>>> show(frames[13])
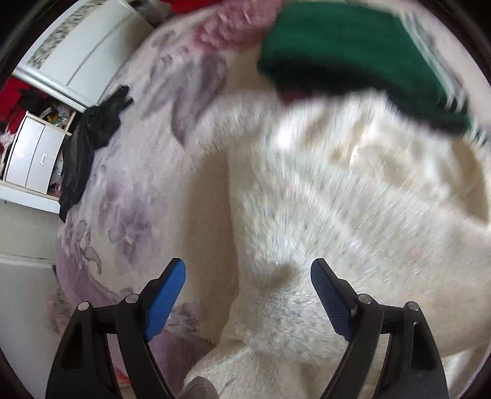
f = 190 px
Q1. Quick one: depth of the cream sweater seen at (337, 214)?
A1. 5.5 in

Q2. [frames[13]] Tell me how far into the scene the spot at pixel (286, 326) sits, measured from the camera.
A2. 5.3 in

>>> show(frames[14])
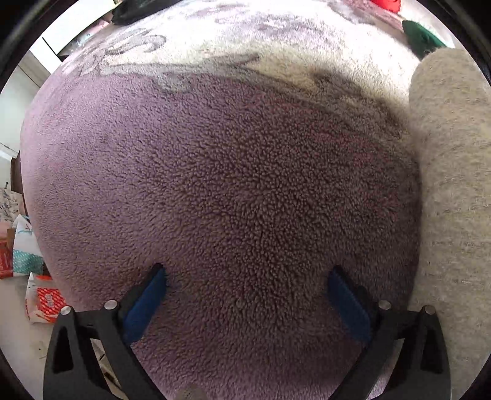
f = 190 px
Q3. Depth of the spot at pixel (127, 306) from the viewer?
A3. 2.5 in

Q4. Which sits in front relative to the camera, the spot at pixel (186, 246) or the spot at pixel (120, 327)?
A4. the spot at pixel (120, 327)

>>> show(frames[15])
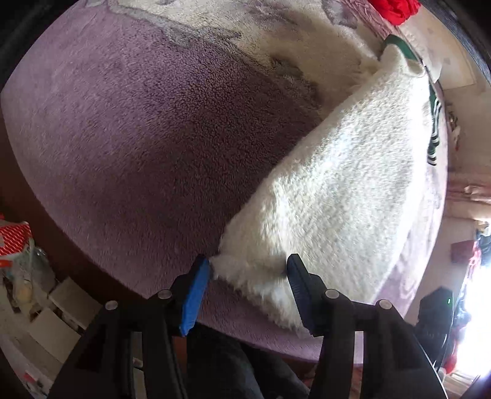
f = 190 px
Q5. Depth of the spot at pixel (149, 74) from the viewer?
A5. 4.7 in

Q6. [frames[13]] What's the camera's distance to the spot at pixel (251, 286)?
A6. 5.7 in

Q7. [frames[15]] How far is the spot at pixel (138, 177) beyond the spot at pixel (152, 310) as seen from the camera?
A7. 2.6 in

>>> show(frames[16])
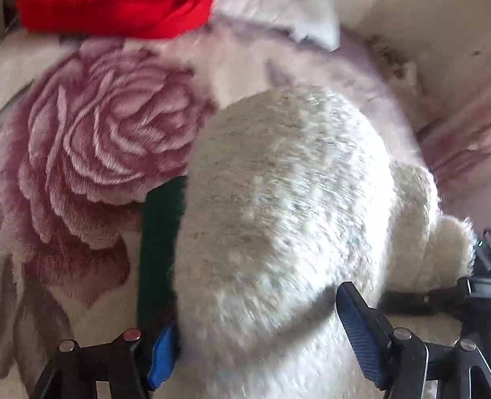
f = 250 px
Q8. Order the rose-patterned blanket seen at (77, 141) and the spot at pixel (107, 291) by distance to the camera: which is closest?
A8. the spot at pixel (107, 291)

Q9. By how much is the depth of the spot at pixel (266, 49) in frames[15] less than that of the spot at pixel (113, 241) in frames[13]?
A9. 5.5 in

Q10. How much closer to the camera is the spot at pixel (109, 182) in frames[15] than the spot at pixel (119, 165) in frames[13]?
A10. 8.1 in

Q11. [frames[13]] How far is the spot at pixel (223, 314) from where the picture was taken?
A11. 7.6 in

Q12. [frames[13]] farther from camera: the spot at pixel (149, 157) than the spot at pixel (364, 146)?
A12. yes

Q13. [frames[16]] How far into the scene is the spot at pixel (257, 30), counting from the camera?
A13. 22.8 in

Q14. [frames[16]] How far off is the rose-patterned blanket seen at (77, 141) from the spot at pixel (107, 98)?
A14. 3.7 in

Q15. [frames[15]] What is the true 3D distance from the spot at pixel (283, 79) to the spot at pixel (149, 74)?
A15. 5.1 in

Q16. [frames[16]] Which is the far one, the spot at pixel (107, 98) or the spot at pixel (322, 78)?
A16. the spot at pixel (322, 78)

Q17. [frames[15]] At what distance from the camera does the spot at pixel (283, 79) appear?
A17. 6.2 in

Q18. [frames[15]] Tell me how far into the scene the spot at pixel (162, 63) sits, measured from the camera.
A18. 4.7 in

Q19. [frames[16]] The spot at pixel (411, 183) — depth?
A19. 6.3 in

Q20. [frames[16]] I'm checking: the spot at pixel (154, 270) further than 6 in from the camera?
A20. yes

